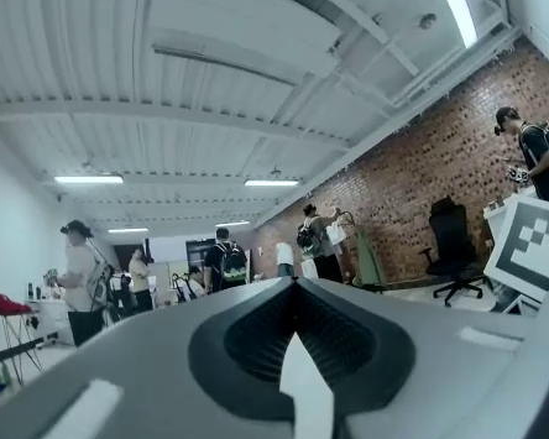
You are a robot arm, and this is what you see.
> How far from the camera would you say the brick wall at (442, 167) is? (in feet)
Roughly 6.5ft from the viewpoint.
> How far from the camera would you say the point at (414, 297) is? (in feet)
Roughly 7.4ft from the viewpoint.
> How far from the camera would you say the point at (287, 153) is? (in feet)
Roughly 11.8ft from the viewpoint.
